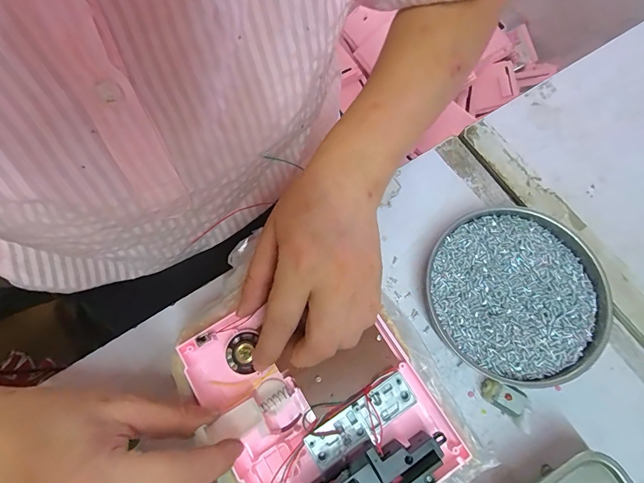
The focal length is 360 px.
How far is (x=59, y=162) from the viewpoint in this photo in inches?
7.35

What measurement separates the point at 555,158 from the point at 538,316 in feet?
0.493

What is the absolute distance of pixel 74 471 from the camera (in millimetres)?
155

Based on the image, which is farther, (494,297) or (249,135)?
(494,297)

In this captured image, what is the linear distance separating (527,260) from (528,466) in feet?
0.499

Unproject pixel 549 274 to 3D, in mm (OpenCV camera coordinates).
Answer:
(181, 26, 291)

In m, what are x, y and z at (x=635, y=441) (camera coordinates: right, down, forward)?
(0.230, 0.146, 0.267)

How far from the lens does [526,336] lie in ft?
0.911

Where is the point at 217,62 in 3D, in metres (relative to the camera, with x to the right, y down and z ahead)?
(-0.055, -0.095, 0.192)

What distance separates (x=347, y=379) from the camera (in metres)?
0.248

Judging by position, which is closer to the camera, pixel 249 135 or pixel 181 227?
pixel 249 135

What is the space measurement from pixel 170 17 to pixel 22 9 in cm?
5.8

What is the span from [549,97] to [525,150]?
0.068 meters

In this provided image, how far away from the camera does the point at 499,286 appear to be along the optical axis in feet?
0.956

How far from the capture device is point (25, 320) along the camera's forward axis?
677 millimetres

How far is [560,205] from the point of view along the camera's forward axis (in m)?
0.321

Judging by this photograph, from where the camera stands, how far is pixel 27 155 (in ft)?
0.586

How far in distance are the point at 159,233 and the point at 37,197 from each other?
0.289 feet

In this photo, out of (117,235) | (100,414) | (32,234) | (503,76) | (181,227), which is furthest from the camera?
(503,76)

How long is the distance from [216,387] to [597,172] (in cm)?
37.1

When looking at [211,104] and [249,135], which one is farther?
[249,135]

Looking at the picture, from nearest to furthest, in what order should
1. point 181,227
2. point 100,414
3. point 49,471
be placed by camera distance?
1. point 49,471
2. point 100,414
3. point 181,227

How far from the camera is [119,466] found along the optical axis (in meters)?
0.162
